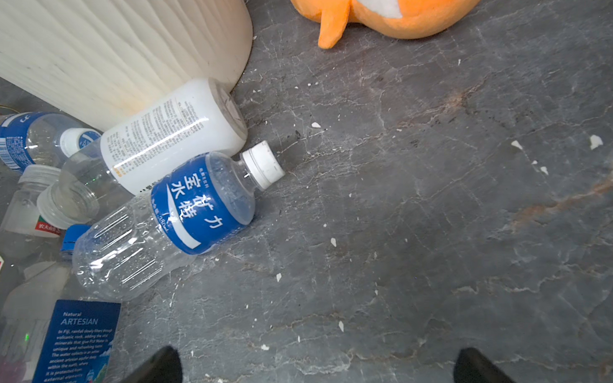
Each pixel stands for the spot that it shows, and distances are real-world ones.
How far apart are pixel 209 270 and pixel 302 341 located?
98mm

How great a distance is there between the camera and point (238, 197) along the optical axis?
208 mm

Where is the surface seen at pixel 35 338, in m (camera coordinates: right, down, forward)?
(-0.186, 0.095, 0.199)

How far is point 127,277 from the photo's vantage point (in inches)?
8.23

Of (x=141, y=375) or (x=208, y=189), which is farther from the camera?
(x=208, y=189)

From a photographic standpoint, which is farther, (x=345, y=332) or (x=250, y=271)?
(x=250, y=271)

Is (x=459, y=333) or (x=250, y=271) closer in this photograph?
(x=459, y=333)

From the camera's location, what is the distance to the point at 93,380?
21.3 cm

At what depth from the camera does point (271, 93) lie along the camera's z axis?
293 millimetres

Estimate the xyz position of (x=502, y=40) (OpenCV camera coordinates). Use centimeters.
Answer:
(16.8, -12.1, 23.6)

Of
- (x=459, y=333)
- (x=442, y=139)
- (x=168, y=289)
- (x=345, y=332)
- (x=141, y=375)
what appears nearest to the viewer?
(x=141, y=375)

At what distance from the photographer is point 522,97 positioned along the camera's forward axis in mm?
214

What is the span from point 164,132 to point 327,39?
0.16 metres

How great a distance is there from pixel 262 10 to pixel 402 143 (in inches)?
9.51

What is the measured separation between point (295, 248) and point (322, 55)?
18.6 centimetres

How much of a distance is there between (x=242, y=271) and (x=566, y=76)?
0.957 ft

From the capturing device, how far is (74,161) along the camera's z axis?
256 millimetres

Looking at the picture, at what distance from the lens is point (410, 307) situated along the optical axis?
7.30 inches

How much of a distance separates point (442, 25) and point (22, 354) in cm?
37.0

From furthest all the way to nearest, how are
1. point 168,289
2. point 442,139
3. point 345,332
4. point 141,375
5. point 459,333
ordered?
point 168,289
point 442,139
point 345,332
point 459,333
point 141,375

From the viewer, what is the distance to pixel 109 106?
0.26 m

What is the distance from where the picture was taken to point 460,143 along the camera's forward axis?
0.22m

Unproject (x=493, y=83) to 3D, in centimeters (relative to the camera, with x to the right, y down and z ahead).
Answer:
(15.3, -8.2, 22.5)
